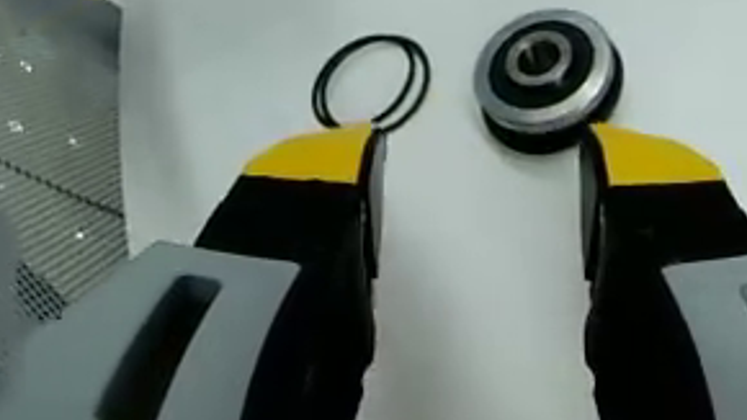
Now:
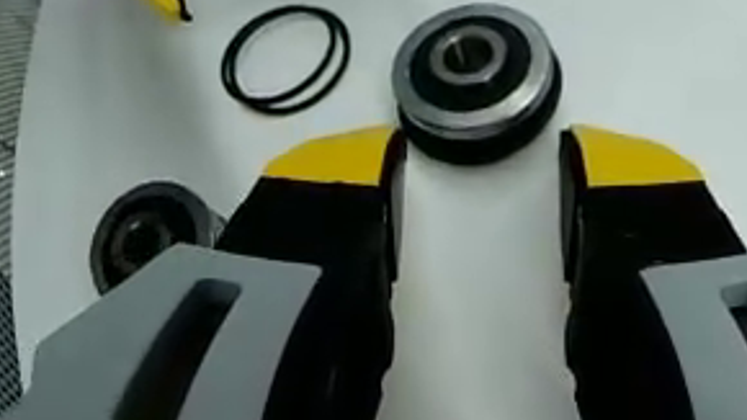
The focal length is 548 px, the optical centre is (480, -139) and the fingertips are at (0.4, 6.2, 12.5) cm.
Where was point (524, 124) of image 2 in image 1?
[592, 113]
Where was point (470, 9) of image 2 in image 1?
[535, 16]
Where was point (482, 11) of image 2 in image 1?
[546, 17]
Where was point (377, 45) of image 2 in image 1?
[455, 60]
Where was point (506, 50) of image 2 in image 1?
[571, 49]
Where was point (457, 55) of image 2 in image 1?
[529, 59]
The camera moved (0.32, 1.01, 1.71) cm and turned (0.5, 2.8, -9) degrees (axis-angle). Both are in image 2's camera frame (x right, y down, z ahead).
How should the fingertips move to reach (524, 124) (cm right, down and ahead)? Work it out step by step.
In image 1: (592, 113)
Lens distortion: too large to triangulate
Estimated depth ≈ 12.0 cm
Right of the camera ≈ 1.0 cm
Down from the camera ≈ 6.3 cm
From the fingertips = (right, down, depth) - fingertips = (1.0, 6.3, 12.0) - (0.4, 6.2, 12.5) = (0.6, 0.1, -0.5) cm
Is that point where the fingertips would close? yes
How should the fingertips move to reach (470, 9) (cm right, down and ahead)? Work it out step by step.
In image 1: (535, 16)
Lens distortion: too large to triangulate
Estimated depth ≈ 14.7 cm
Right of the camera = (x - centre x) × depth / focal length = (470 - 480) × 14.7 / 548 = -0.3 cm
Down from the camera = (y - centre y) × depth / focal length = (9 - (-139)) × 14.7 / 548 = 4.0 cm
From the fingertips = (right, down, depth) - fingertips = (-0.3, 4.0, 14.7) - (0.4, 6.2, 12.5) = (-0.7, -2.2, 2.2) cm
Is that point where the fingertips would close? no
